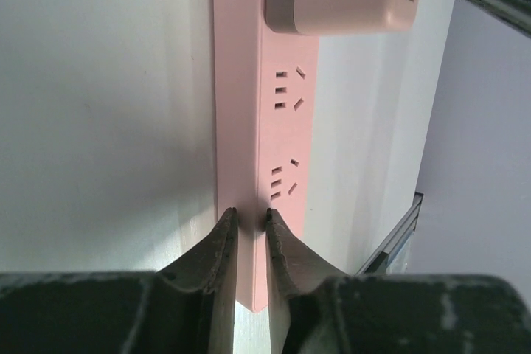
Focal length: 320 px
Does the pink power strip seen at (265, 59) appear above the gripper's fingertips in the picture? Yes.
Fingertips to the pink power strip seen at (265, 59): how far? 7.0 cm.
